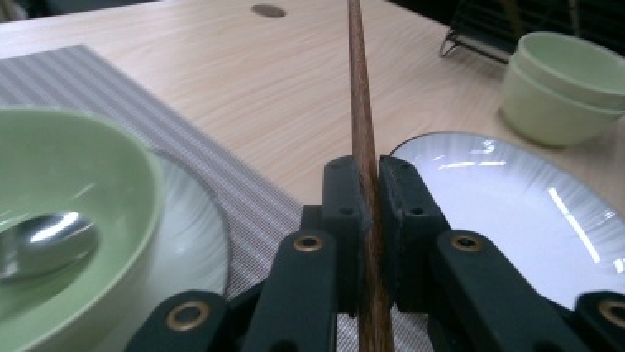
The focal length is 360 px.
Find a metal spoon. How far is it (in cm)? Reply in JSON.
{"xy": [48, 242], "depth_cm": 17.0}
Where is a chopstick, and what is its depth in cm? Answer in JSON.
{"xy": [374, 303], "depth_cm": 7.3}
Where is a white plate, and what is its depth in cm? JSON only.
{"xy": [506, 197], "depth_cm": 28.4}
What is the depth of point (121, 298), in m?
0.134
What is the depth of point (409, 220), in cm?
7.3
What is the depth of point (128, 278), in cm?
12.9
